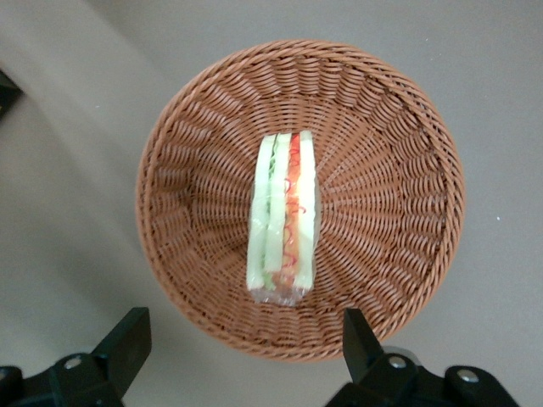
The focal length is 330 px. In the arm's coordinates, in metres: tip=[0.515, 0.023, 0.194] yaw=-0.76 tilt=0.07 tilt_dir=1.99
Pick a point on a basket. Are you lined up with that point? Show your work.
Basket: at (391, 180)
Going straight down, the gripper lands at: (261, 269)
Gap right in the picture ~ 0.119 m
Gap up in the picture ~ 0.055 m
Picture right, in the arm's axes = (cos(yaw), sin(yaw)) = (cos(-0.76), sin(-0.76)) = (0.725, -0.689)
Picture up, in the arm's axes = (-sin(yaw), cos(yaw)) = (0.689, 0.725)
Move = gap right * picture right + gap up * picture up = 0.119 * (0.725, -0.689) + 0.055 * (0.689, 0.725) = (0.124, -0.042) m
New position = tip + move = (0.515, 0.023) + (0.124, -0.042) = (0.639, -0.019) m
Distance to move = sqrt(0.124**2 + (-0.042)**2) = 0.131 m
Lined up (within 0.02 m)? 0.131 >= 0.02, so no
